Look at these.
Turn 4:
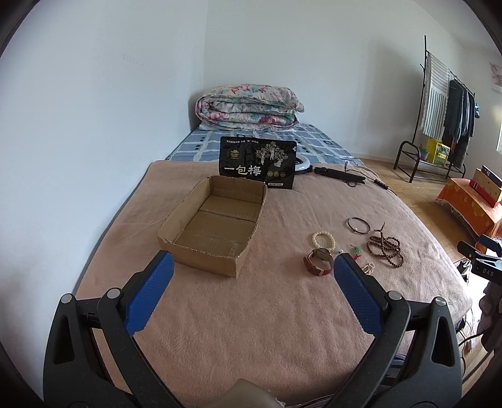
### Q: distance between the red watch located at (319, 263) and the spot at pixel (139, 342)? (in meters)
0.368 m.

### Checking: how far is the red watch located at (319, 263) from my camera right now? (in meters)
0.365 m.

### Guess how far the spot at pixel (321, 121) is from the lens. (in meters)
1.727 m.

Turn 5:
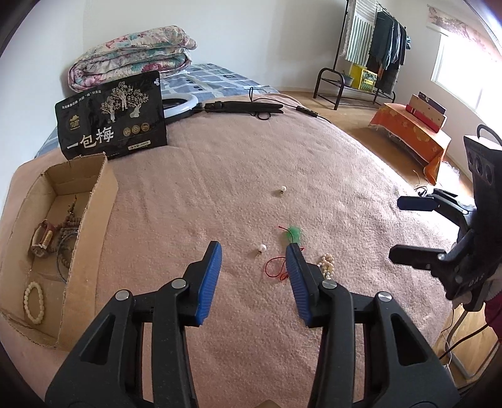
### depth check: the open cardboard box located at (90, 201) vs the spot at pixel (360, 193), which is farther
The spot at pixel (360, 193).

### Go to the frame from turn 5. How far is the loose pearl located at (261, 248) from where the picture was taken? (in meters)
0.212 m.

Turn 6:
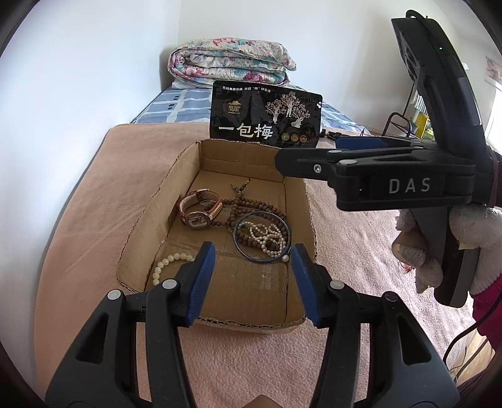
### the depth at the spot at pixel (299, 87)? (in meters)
1.394 m.

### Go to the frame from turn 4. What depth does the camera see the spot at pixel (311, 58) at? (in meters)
1.377 m.

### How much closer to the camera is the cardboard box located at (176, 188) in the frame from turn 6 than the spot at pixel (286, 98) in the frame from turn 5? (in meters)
0.380 m.

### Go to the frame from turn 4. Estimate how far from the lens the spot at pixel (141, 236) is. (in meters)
0.393 m.

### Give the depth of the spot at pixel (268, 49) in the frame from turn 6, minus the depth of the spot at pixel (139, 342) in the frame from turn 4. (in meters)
0.645 m.

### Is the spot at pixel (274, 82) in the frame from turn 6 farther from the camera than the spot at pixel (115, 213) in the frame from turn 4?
Yes.

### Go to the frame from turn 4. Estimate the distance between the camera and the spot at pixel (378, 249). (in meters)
0.390 m.

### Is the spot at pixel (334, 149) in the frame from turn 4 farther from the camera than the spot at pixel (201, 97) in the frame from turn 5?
Yes.

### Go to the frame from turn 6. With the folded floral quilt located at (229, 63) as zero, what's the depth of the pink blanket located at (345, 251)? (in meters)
-0.640 m.

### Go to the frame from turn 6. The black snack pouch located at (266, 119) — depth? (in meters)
0.375 m.

